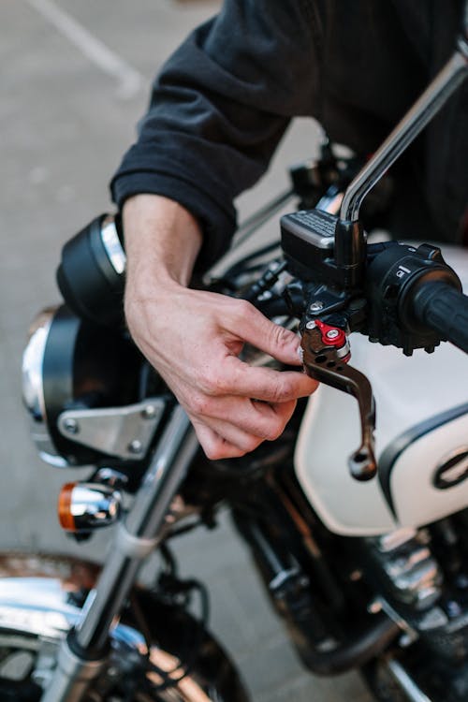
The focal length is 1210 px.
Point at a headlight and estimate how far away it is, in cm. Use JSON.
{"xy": [86, 391], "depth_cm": 125.6}
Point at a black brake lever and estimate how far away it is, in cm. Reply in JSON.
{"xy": [344, 379], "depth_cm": 92.2}
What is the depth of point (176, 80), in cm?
131.7
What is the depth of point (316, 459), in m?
1.27
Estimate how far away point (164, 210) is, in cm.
123.8
